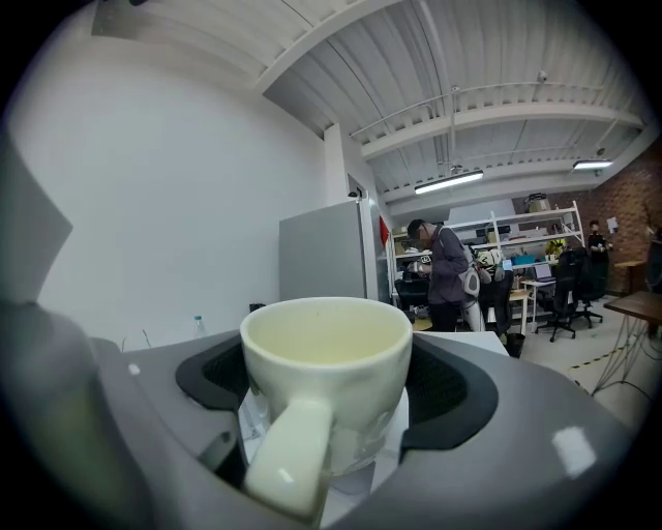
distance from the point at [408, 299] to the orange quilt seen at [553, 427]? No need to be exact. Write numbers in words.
No orange quilt in this image.
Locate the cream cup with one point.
[329, 383]
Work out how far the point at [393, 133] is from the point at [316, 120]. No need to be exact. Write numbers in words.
Ninety-nine centimetres.
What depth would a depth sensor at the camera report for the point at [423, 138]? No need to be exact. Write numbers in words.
One hundred forty-four centimetres.
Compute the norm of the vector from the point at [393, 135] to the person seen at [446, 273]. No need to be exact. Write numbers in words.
One hundred eighty-two centimetres.
